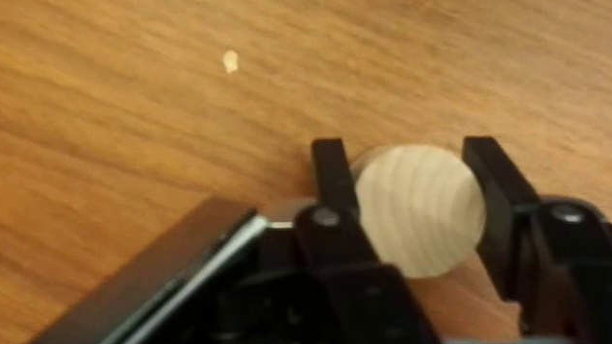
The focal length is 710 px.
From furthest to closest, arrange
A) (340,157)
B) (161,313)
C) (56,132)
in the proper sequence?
(56,132)
(340,157)
(161,313)

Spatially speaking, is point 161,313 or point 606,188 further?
point 606,188

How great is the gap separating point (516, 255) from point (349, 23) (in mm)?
97

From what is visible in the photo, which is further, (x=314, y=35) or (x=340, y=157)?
(x=314, y=35)

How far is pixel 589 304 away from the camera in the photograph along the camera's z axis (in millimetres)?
97

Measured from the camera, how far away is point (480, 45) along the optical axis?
19.8 cm

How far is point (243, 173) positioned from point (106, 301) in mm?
89

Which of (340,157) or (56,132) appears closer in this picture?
(340,157)

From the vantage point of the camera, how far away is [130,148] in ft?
0.62

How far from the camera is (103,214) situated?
18.6cm

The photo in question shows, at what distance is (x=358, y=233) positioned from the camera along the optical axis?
0.12 meters

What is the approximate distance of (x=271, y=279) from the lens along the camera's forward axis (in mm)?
118

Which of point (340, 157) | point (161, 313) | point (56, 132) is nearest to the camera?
point (161, 313)

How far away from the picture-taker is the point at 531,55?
7.85 inches

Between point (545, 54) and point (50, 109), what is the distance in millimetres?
138

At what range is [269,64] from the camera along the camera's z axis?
0.632ft

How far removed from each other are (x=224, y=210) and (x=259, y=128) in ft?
0.22

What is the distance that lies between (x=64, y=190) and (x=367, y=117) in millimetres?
83

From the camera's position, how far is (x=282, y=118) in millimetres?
192

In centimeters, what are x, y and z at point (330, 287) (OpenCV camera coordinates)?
(0.4, 1.7, 10.5)

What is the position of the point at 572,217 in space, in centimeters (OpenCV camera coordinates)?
(4.8, 0.8, 12.8)

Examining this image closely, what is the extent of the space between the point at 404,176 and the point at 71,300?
92 millimetres

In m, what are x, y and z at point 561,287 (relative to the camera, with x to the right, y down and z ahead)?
(0.037, 0.017, 0.104)
